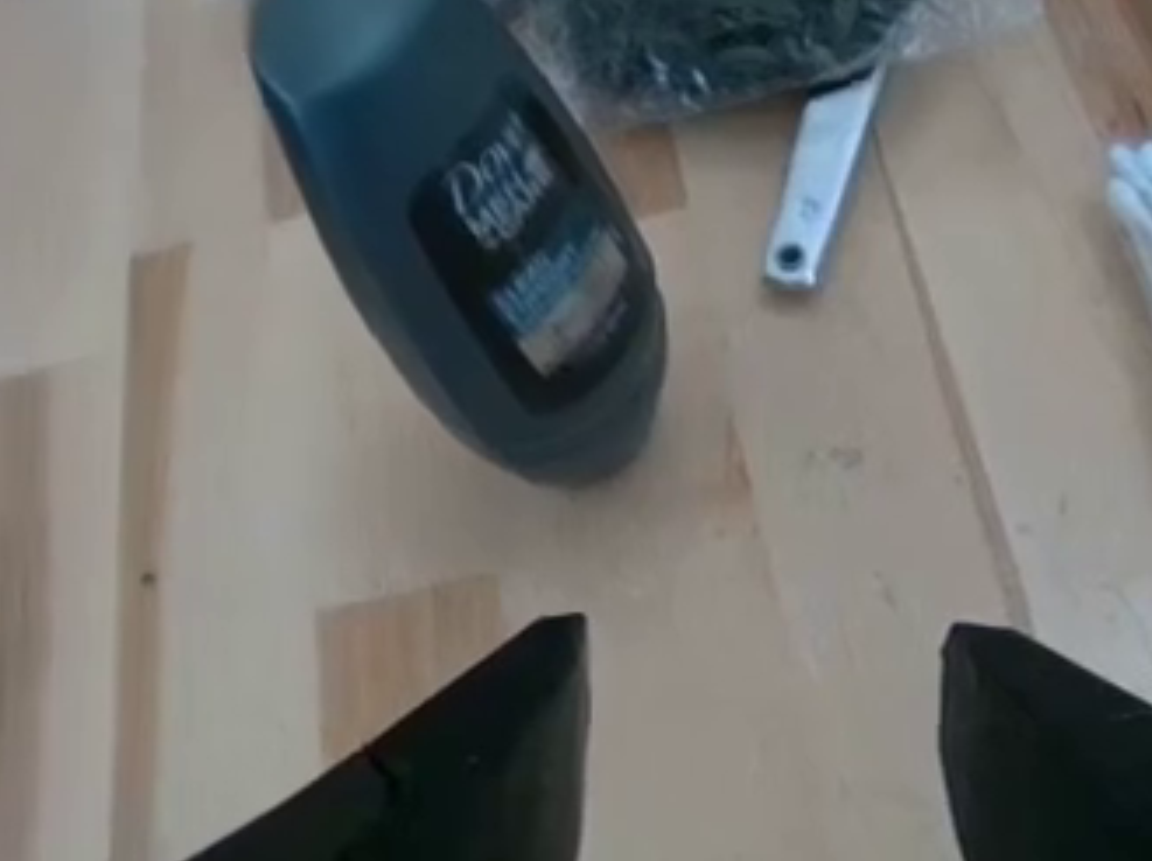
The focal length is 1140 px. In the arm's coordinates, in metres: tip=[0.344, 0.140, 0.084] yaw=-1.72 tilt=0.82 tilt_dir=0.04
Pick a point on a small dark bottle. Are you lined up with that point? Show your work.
Small dark bottle: at (467, 208)
Where the gripper would land if lowered vertically: (830, 809)
Offset right in the image: about -0.038 m
Offset up in the image: about 0.067 m
Image right, in the arm's axes = (cos(yaw), sin(yaw)) = (cos(-1.72), sin(-1.72)) = (-0.149, -0.989)
Image up, in the arm's axes = (-sin(yaw), cos(yaw)) = (0.989, -0.149)
Move = offset right * image right + offset up * image up = -0.038 * (-0.149, -0.989) + 0.067 * (0.989, -0.149) = (0.072, 0.028) m
New position = tip + move = (0.344, 0.140) + (0.072, 0.028) = (0.416, 0.168) m
Distance to move = sqrt(0.072^2 + 0.028^2) = 0.077 m
Lined up (within 0.02 m)? 0.077 >= 0.02, so no
